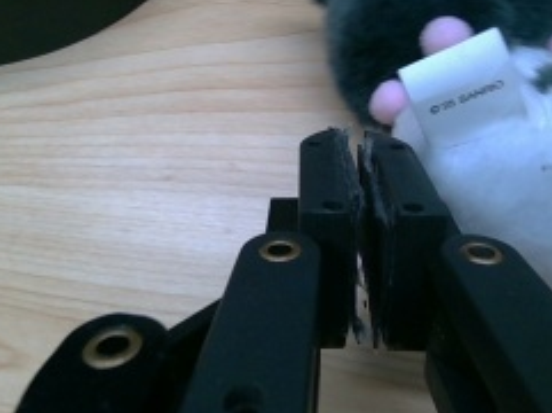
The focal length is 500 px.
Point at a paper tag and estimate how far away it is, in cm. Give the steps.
Position in the image: (461, 83)
Edge pixels: (414, 113), (515, 69)
Apparent size = sqrt((515 - 414)**2 + (113 - 69)**2) = 110 px
Actual size ~ 1.7 cm
Distance from the camera = focal length * actual size / apparent size = 500 * 1.7 / 110 = 7.7 cm
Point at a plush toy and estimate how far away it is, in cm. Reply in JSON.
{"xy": [541, 182], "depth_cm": 7.6}
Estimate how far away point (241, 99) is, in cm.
16.5
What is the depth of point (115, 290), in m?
0.132
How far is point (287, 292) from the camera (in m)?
0.062
